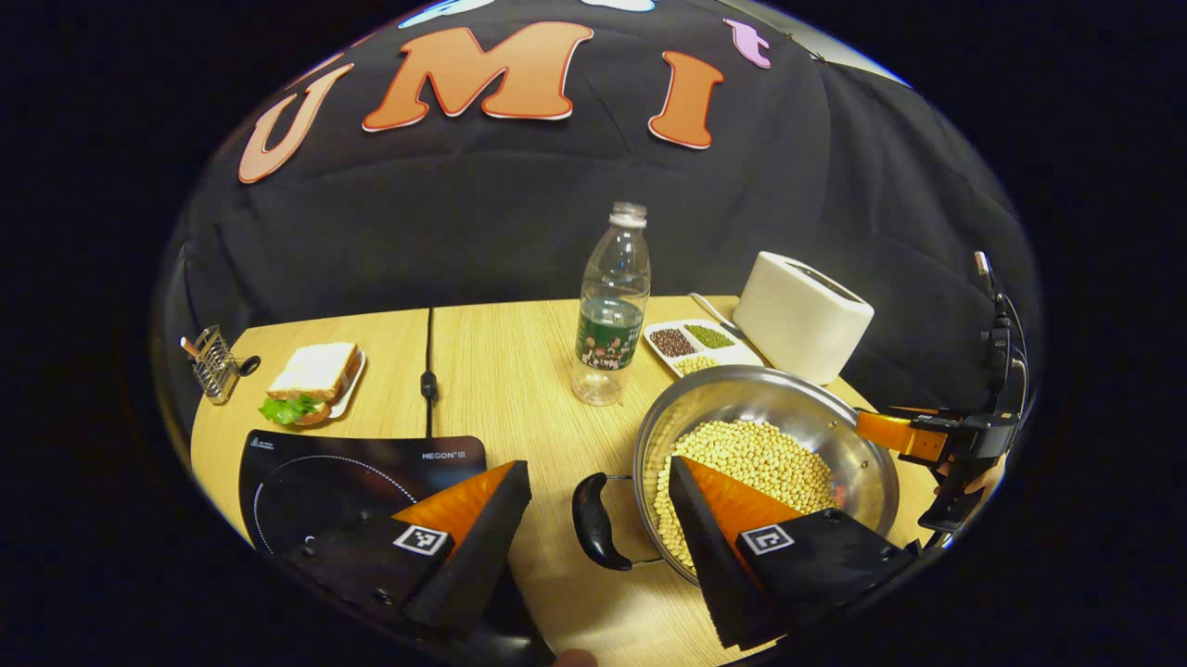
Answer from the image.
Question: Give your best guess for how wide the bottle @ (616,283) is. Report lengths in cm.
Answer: 5.2cm

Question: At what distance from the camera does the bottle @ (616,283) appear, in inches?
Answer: 8.7in

